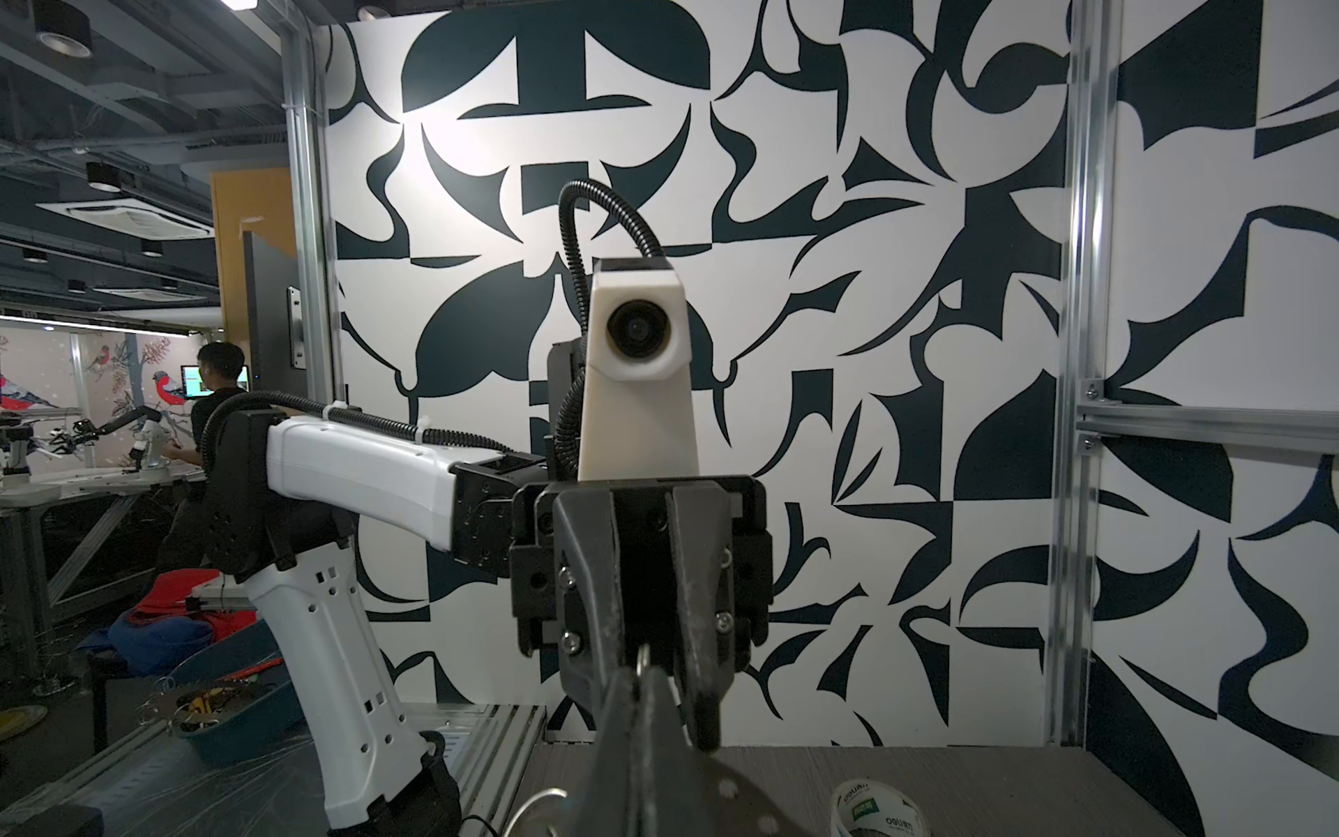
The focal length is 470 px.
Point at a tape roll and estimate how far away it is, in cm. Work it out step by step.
Position in the image: (880, 810)
Edges: (829, 807), (918, 807)
Span in pixels = 918 - 829 = 89 px
Physical span: about 8.6 cm
Distance = focal length * physical span / span in pixels = 470 * 8.6 / 89 = 45.4 cm
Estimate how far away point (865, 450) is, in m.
0.652
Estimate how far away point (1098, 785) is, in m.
0.544
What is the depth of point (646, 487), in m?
0.175
